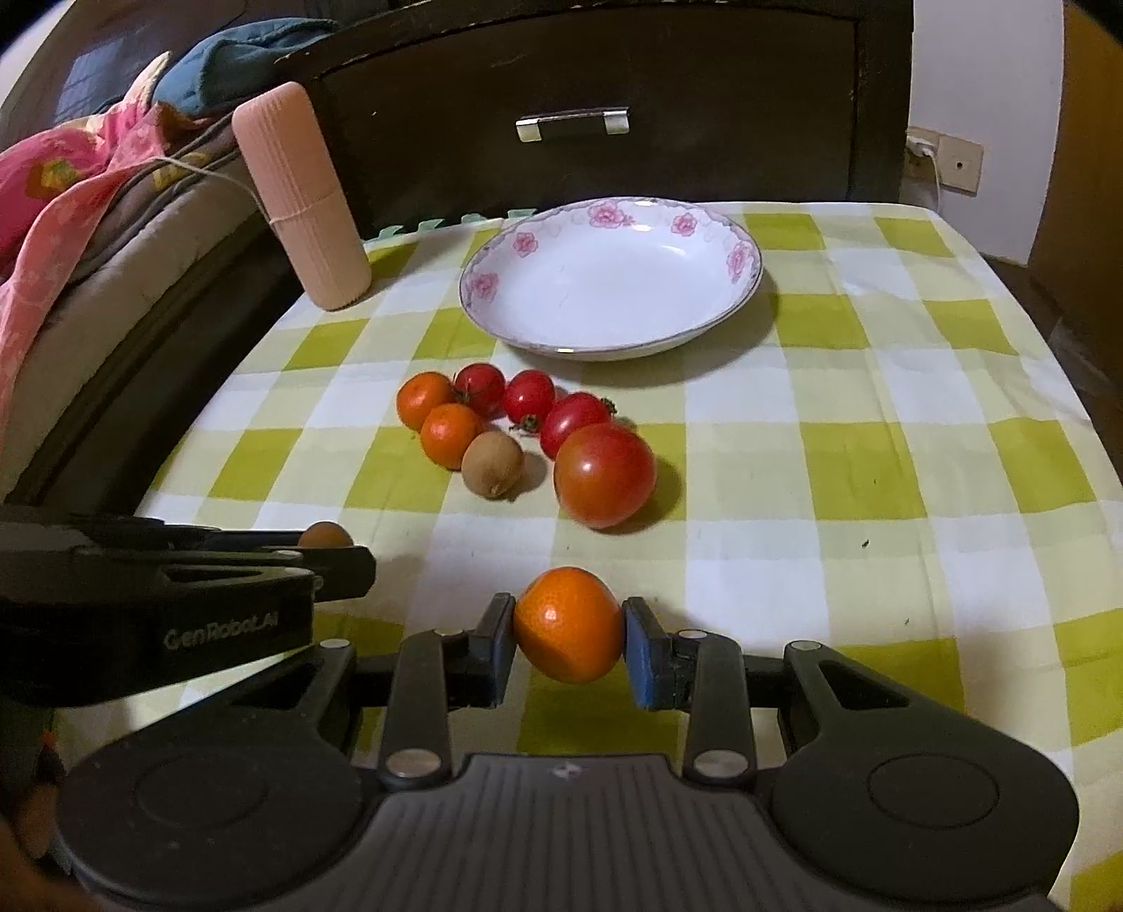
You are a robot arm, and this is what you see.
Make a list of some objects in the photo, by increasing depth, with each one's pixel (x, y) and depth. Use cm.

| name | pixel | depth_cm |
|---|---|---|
| red tomato | [604, 473] | 19.6 |
| brown round fruit | [493, 464] | 22.5 |
| red tomato | [573, 412] | 23.0 |
| red cherry tomato | [529, 396] | 24.9 |
| pink cylindrical bottle | [279, 138] | 25.2 |
| red tomato | [481, 386] | 25.7 |
| white floral plate | [606, 278] | 32.3 |

